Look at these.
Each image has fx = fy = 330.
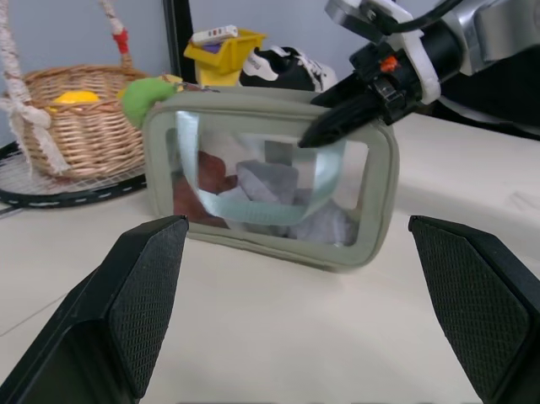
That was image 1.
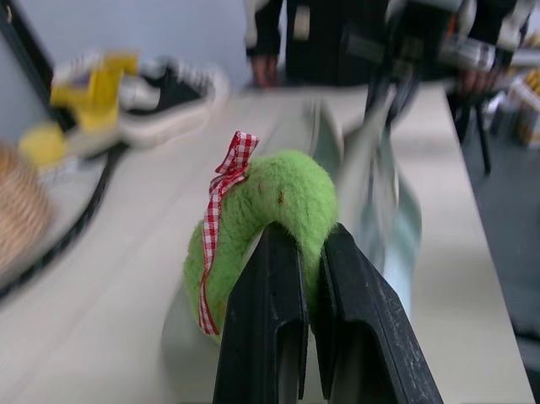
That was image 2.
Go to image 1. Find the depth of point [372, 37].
Approx. 10.5 inches
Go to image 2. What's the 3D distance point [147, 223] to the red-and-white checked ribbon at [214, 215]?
Approx. 13.8 inches
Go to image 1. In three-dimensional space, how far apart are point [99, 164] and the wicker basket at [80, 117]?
Approx. 2.5 inches
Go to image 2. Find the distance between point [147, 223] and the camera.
Approx. 16.9 inches
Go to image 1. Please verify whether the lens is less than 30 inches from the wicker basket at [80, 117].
Yep
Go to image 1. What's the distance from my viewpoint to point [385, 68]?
Approx. 9.7 inches
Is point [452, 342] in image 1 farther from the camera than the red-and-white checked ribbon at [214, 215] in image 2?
Nope
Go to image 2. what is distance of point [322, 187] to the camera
Approx. 3.2 inches
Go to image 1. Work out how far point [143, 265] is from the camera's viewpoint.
Approx. 2.8 inches
